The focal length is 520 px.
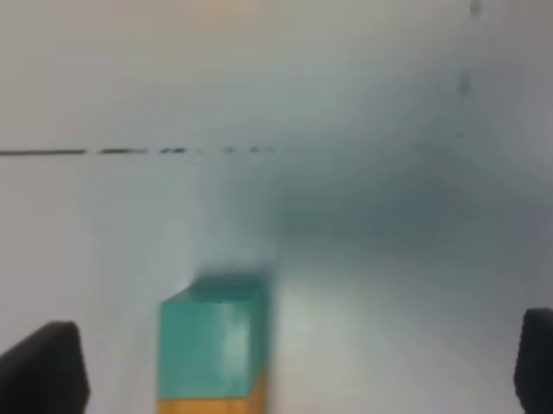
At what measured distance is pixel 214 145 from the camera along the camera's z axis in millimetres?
258

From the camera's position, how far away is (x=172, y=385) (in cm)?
21.4

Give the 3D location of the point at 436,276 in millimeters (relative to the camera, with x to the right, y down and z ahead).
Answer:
(75, 31, 243)

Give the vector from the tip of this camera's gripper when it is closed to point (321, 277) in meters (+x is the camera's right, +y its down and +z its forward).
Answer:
(0.018, 0.002, 0.131)

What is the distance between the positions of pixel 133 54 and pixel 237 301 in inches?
5.40

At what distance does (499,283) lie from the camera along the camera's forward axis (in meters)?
0.240

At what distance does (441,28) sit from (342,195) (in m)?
0.089

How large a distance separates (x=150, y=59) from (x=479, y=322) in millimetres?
202

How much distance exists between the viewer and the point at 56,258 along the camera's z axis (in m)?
0.269

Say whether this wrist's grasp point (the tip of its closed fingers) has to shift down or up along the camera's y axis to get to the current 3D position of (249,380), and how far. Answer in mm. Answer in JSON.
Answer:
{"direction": "down", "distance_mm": 39}

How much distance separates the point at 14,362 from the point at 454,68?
21.7 cm

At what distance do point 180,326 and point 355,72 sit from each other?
0.141m

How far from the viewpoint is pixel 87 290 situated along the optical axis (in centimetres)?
26.7

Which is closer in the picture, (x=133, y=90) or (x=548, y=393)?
(x=548, y=393)

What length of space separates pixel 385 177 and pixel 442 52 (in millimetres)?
63

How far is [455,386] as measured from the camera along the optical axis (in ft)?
0.795

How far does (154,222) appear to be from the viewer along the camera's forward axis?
0.263 meters

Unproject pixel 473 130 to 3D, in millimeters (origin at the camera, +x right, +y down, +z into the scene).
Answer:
(91, -37, 241)

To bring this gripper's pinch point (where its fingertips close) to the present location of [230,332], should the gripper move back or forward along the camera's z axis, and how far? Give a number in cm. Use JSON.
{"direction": "forward", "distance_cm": 9.3}

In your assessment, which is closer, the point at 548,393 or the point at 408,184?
the point at 548,393

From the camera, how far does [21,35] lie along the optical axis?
27.3 cm

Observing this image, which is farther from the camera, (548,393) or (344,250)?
(344,250)

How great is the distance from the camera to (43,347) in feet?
0.337

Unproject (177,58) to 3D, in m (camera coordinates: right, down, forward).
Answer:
(-0.048, -0.076, 0.261)

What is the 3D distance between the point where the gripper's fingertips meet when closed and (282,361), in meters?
0.140
